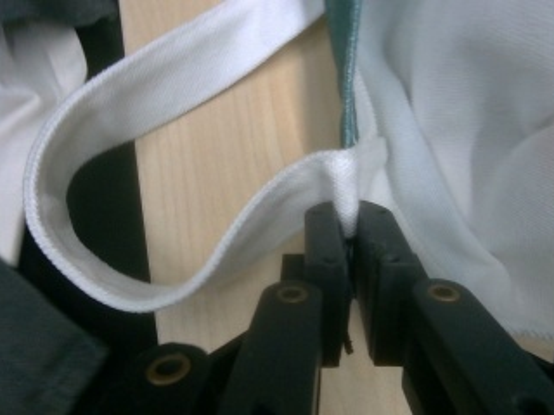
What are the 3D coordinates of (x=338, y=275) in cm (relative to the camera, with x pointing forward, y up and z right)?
(7.8, -1.4, 1.3)

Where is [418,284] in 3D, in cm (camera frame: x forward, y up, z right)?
(7.2, -1.5, 2.8)

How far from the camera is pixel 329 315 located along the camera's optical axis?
0.08m

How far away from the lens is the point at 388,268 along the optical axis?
3.01 inches

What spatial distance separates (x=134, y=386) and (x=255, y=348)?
0.02 meters

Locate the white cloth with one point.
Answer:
[506, 130]

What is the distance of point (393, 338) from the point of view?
0.257 feet

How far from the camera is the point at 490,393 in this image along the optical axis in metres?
0.05

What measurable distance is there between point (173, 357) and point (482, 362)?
0.154 feet

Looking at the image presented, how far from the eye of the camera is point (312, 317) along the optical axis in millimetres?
65

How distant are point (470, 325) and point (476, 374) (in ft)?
0.04

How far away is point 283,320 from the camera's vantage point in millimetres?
65

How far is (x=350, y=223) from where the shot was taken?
0.339 ft

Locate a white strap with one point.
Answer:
(167, 95)

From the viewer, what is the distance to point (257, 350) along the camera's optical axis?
5.8 centimetres

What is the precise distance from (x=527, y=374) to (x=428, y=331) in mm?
16
